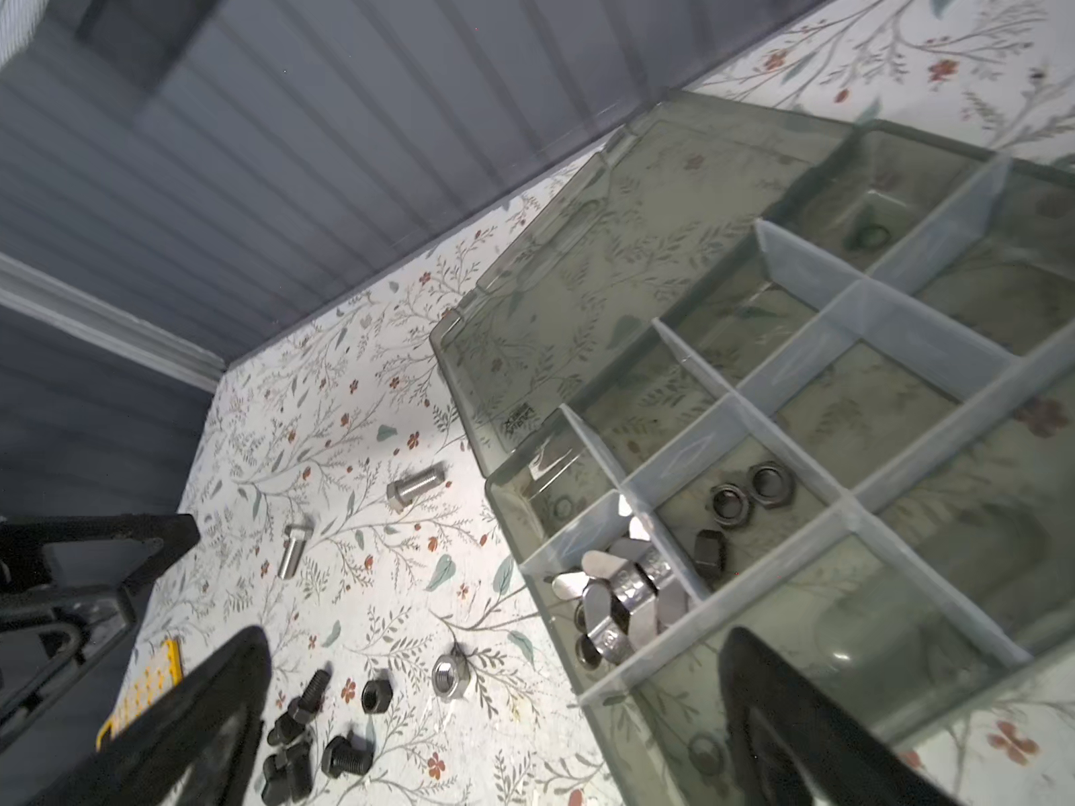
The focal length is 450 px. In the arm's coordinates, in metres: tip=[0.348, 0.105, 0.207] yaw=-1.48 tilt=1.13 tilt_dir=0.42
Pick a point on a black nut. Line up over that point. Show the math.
Black nut: at (377, 692)
Going straight down, the gripper lands at: (708, 673)
Error right in the picture ≈ -0.234 m
Error up in the picture ≈ -0.006 m
Picture right, in the arm's axes = (cos(yaw), sin(yaw)) = (cos(-1.48), sin(-1.48)) = (0.091, -0.996)
Picture up, in the arm's axes = (-sin(yaw), cos(yaw)) = (0.996, 0.091)
Move = error right * picture right + error up * picture up = -0.234 * (0.091, -0.996) + (-0.006) * (0.996, 0.091) = (-0.027, 0.233) m
New position = tip + move = (0.348, 0.105) + (-0.027, 0.233) = (0.321, 0.338) m
Length of the move = sqrt((-0.027)^2 + 0.233^2) = 0.235 m
Lined up before moving (within 0.02 m)? 0.235 >= 0.02, so no
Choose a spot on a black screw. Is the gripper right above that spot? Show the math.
Black screw: at (341, 757)
Going straight down, the gripper lands at: (708, 673)
Error right in the picture ≈ -0.262 m
Error up in the picture ≈ -0.042 m
Picture right, in the arm's axes = (cos(yaw), sin(yaw)) = (cos(-1.48), sin(-1.48)) = (0.091, -0.996)
Picture up, in the arm's axes = (-sin(yaw), cos(yaw)) = (0.996, 0.091)
Move = error right * picture right + error up * picture up = -0.262 * (0.091, -0.996) + (-0.042) * (0.996, 0.091) = (-0.066, 0.257) m
New position = tip + move = (0.348, 0.105) + (-0.066, 0.257) = (0.282, 0.362) m
Length of the move = sqrt((-0.066)^2 + 0.257^2) = 0.265 m
Lined up (within 0.02 m)? 0.265 >= 0.02, so no
